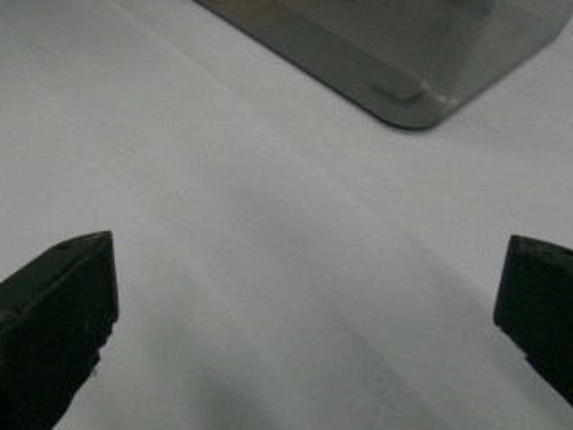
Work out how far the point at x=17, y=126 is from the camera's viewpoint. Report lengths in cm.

18.0 cm

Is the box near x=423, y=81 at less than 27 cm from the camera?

yes

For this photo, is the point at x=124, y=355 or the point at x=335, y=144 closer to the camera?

the point at x=124, y=355

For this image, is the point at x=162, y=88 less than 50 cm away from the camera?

yes

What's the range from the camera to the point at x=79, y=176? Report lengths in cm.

16.4 cm

